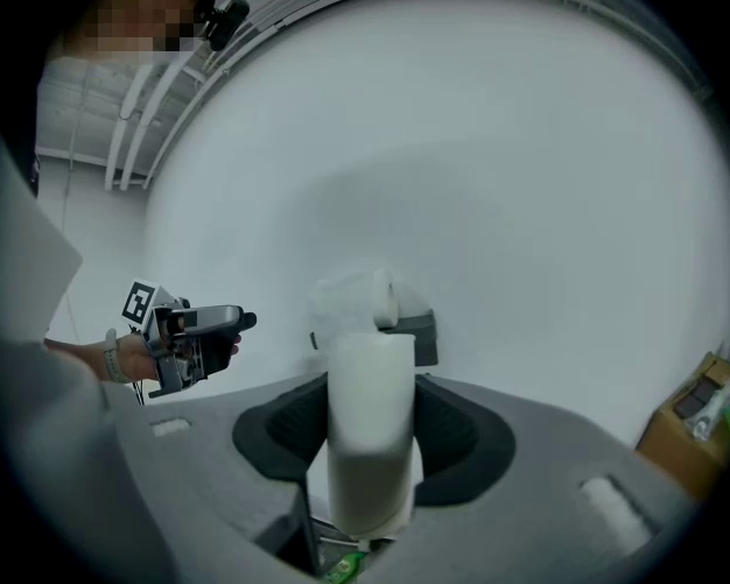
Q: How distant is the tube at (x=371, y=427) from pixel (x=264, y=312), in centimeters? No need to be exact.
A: 42
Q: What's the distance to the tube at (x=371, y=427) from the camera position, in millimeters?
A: 83
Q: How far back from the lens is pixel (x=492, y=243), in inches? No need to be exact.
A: 9
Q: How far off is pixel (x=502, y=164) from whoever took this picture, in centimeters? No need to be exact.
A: 21
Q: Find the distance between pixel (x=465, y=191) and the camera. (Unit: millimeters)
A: 239
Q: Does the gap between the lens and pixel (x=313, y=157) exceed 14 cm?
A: yes
